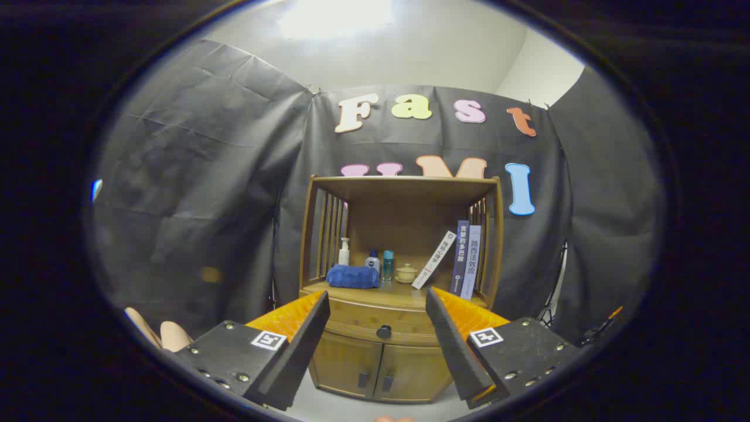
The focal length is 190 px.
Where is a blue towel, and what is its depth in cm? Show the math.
Position in the image: (355, 277)
Edge pixels: (327, 275), (378, 278)
Size in pixels = √((378 - 327)² + (278 - 275)²) = 51 px
Physical size ≈ 16.3 cm
Distance = focal length × physical size / size in pixels = 190 × 16.3 / 51 = 60.7 cm
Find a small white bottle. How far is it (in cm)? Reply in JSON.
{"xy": [344, 239], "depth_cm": 75.1}
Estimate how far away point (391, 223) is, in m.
0.82
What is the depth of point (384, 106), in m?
1.02
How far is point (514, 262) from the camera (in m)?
0.72
